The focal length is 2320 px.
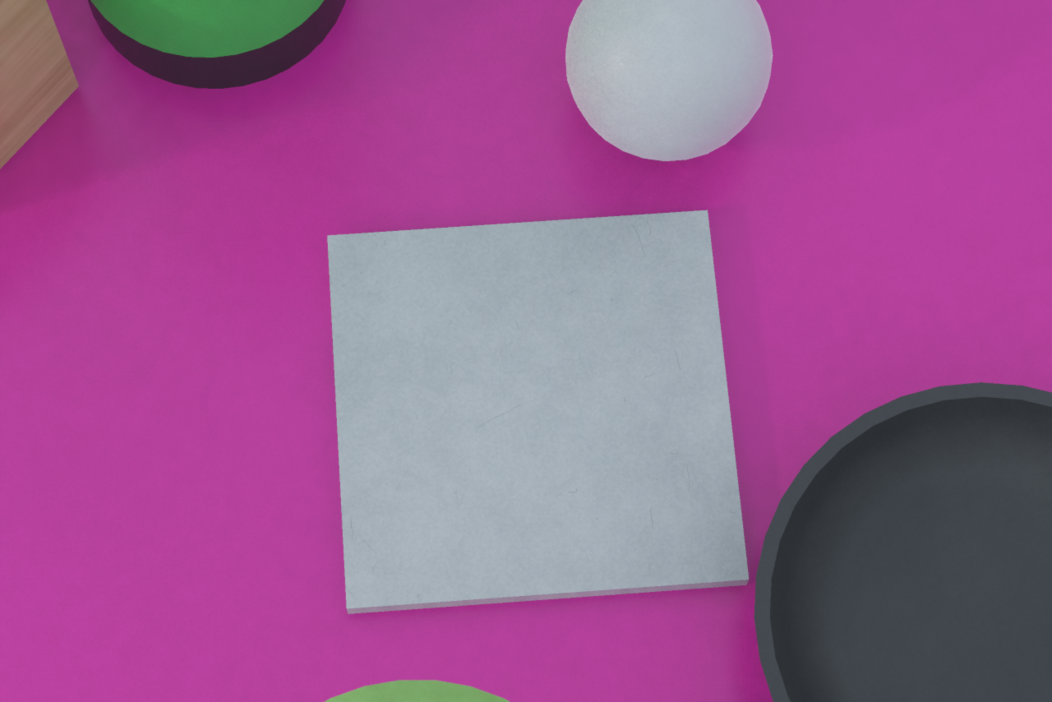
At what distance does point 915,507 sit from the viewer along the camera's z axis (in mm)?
467

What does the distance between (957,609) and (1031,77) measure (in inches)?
4.79

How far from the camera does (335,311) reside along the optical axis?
48.0cm

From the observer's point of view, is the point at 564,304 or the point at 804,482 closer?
the point at 804,482

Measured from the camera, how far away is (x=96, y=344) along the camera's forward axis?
482 millimetres

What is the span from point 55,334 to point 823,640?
16.9 centimetres

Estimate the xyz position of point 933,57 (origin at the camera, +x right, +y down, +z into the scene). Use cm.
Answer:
(8.9, -6.4, 50.7)

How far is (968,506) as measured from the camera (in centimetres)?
46.7

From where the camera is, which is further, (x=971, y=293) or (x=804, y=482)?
(x=971, y=293)

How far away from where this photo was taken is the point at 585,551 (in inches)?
18.24

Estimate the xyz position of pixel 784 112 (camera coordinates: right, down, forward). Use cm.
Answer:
(5.6, -5.2, 50.2)

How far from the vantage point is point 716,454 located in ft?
1.544

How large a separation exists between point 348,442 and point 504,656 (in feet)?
0.176

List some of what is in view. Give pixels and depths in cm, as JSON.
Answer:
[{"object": "tile", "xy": [532, 413], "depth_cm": 47.3}]

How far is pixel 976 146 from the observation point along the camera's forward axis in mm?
499

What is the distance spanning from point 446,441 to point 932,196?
4.62 inches

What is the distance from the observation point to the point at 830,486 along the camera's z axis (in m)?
0.457
